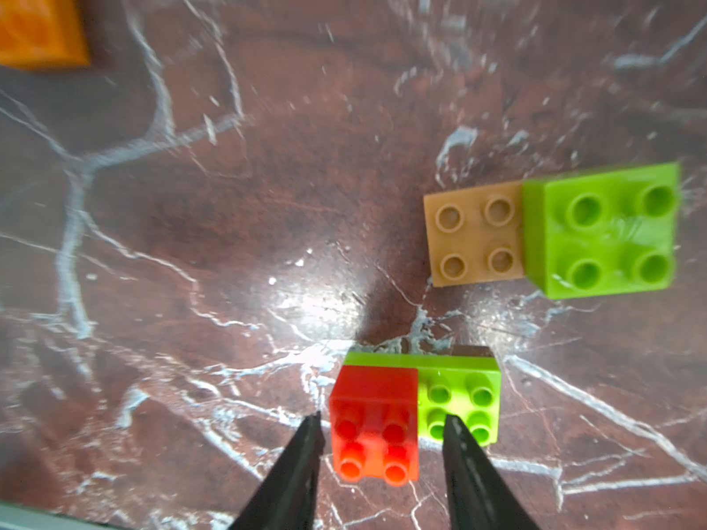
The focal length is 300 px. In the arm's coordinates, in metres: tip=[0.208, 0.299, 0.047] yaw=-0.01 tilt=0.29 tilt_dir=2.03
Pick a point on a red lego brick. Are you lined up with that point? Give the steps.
Red lego brick: pixel (373, 422)
Spot straight below the gripper: (385, 414)
Offset right in the picture ~ -0.004 m
Offset up in the picture ~ -0.004 m
Picture right, in the arm's axes = (cos(yaw), sin(yaw)) = (cos(-0.01), sin(-0.01)) = (1.000, -0.010)
Picture up, in the arm's axes = (-sin(yaw), cos(yaw)) = (0.010, 1.000)
Move = offset right * picture right + offset up * picture up = -0.004 * (1.000, -0.010) + (-0.004) * (0.010, 1.000) = (-0.004, -0.004) m
New position = tip + move = (0.208, 0.299) + (-0.004, -0.004) = (0.204, 0.295) m
Distance to move = sqrt((-0.004)**2 + (-0.004)**2) = 0.006 m
Lined up (within 0.02 m)? 0.006 < 0.02, so yes
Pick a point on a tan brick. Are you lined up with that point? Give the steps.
Tan brick: pixel (473, 234)
Spot straight below the gripper: (385, 414)
Offset right in the picture ~ 0.028 m
Offset up in the picture ~ 0.056 m
Picture right, in the arm's axes = (cos(yaw), sin(yaw)) = (cos(-0.01), sin(-0.01)) = (1.000, -0.010)
Picture up, in the arm's axes = (-sin(yaw), cos(yaw)) = (0.010, 1.000)
Move = offset right * picture right + offset up * picture up = 0.028 * (1.000, -0.010) + 0.056 * (0.010, 1.000) = (0.029, 0.056) m
New position = tip + move = (0.208, 0.299) + (0.029, 0.056) = (0.237, 0.355) m
Distance to move = sqrt(0.029**2 + 0.056**2) = 0.063 m
Lined up (within 0.02 m)? 0.063 >= 0.02, so no
